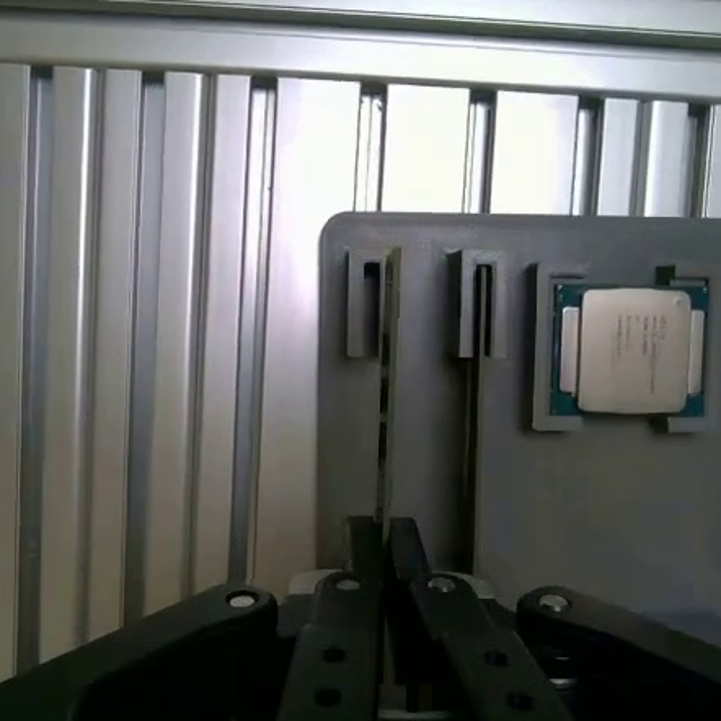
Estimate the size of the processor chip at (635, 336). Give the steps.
Real span: about 4.1 cm
Edges: (633, 414), (637, 290)
Apparent span = sqrt((637 - 633)^2 + (414 - 290)^2) = 124 px
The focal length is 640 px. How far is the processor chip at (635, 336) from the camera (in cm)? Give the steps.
Distance from the camera = focal length * real span / apparent span = 640 * 4.1 / 124 = 21.2 cm
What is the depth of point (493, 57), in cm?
23.0
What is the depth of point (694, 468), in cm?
22.8
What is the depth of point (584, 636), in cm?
9.4
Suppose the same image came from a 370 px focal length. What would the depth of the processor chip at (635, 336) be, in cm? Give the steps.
Distance from the camera = focal length * real span / apparent span = 370 * 4.1 / 124 = 12.2 cm
